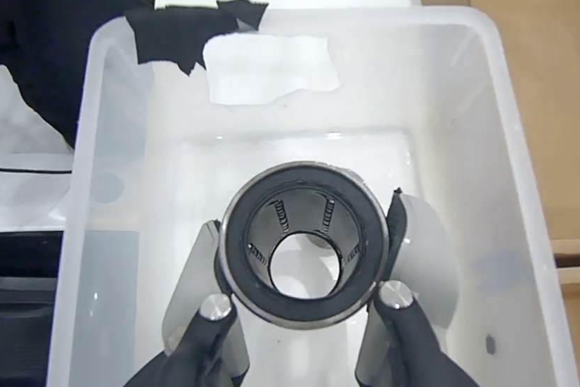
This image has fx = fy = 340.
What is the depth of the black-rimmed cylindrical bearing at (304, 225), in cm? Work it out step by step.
True size ≈ 5.2 cm
Endpoints: (298, 329), (308, 162)
Apparent size = √((308 - 298)² + (329 - 162)²) = 167 px
Distance from the camera = focal length · true size / apparent size = 340 · 5.2 / 167 = 10.6 cm
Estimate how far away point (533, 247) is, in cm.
13.2
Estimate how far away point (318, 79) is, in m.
0.198
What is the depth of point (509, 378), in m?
0.148
